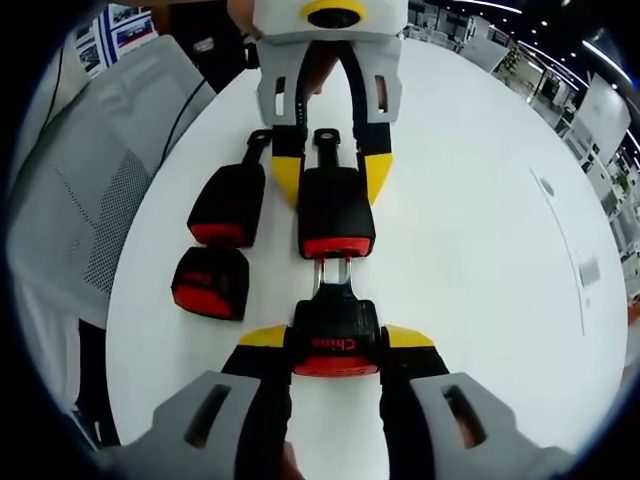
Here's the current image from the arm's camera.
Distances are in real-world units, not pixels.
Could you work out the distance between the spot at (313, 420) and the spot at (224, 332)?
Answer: about 8.6 cm
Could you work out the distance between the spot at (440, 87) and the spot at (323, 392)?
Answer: about 59.0 cm
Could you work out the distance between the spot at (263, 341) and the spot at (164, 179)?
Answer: about 23.9 cm
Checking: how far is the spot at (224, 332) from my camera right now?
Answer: about 12.6 cm
